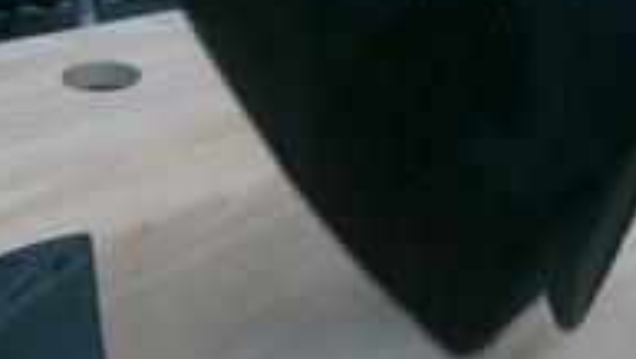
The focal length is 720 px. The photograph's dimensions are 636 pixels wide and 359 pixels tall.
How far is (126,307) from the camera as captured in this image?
0.957 ft

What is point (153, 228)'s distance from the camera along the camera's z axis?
339 mm

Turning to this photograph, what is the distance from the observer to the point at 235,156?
0.403 meters

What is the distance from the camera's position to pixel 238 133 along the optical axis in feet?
1.395

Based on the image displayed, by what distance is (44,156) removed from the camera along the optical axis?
389 mm

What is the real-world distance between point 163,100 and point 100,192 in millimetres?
109

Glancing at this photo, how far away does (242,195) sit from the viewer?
1.207 ft

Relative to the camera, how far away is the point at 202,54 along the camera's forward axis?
0.521m

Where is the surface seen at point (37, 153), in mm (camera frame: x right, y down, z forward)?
(-148, -13, 391)

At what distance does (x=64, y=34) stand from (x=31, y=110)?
0.125 meters

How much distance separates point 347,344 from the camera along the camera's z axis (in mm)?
280

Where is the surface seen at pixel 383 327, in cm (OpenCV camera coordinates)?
(2.7, 6.1, 29.0)

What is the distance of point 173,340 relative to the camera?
0.276m

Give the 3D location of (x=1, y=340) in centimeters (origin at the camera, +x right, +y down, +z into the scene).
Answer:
(-3.1, 1.6, 7.1)

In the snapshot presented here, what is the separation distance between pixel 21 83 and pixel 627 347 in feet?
1.254

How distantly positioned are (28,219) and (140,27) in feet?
0.835

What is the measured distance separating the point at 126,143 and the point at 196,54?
0.134m
